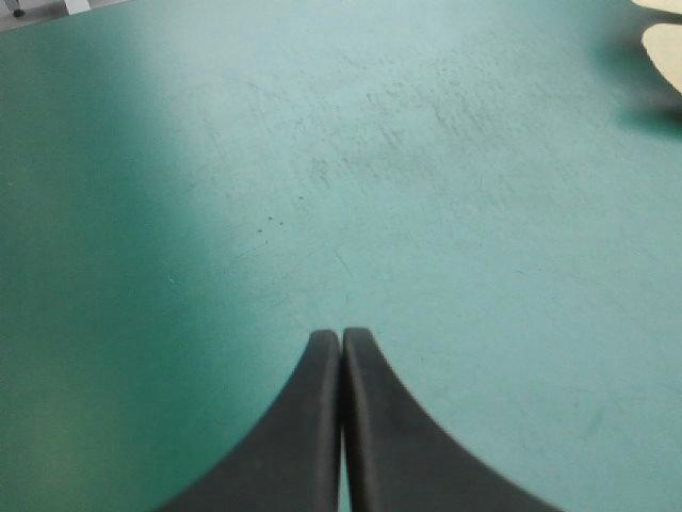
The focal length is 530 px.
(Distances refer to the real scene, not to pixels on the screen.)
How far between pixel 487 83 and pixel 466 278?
0.718 feet

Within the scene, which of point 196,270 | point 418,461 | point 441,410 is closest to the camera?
point 418,461

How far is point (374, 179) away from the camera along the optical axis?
403mm

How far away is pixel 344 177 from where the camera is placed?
1.334ft

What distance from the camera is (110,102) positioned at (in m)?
0.51

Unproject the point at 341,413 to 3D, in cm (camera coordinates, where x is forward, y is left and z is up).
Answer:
(9.8, -0.1, -3.4)

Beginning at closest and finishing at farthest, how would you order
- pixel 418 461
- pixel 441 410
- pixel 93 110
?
pixel 418 461 → pixel 441 410 → pixel 93 110

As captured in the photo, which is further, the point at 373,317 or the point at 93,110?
the point at 93,110

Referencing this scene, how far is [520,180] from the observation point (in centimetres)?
38.9

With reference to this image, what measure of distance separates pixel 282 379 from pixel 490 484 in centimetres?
24.9

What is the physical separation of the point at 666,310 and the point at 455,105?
23.1 centimetres

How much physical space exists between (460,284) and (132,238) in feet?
0.77

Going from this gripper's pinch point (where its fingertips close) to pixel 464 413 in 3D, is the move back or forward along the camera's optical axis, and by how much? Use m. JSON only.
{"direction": "forward", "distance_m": 0.158}

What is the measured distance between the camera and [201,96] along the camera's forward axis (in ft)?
1.63

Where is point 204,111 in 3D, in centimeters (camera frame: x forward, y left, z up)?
(48.1, 12.1, 10.8)

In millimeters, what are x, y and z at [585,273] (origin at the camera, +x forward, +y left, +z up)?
(330, -154, -27)

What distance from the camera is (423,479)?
6.4cm

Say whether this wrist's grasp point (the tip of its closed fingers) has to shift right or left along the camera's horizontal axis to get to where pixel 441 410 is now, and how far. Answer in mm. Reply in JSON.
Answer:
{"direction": "right", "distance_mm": 54}

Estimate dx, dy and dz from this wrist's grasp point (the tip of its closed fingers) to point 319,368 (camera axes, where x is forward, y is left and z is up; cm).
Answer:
(-2.4, 0.5, 0.6)

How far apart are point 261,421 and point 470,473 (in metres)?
0.03

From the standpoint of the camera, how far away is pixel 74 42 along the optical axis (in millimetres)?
591

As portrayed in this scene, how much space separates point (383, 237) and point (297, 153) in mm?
116

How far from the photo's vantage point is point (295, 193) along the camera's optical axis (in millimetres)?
399

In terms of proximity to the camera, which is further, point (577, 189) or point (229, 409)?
point (577, 189)

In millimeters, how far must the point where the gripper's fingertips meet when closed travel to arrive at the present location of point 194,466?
193

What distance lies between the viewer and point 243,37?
563mm

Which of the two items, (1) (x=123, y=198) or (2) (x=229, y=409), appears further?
(1) (x=123, y=198)
